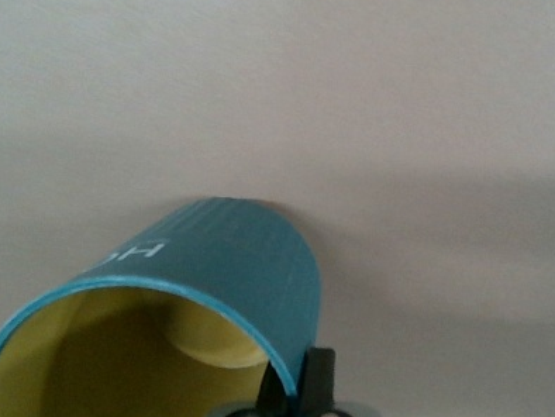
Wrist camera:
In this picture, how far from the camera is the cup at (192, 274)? Approx. 13.7 centimeters.
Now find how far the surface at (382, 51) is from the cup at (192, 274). Approx. 12.4 centimeters.
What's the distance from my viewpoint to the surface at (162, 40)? Approx. 22.1 centimeters.
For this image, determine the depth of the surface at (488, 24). Approx. 20.2 centimeters.
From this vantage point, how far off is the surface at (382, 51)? Approx. 21.0 centimeters.
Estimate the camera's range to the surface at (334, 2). Approx. 20.9 centimeters.
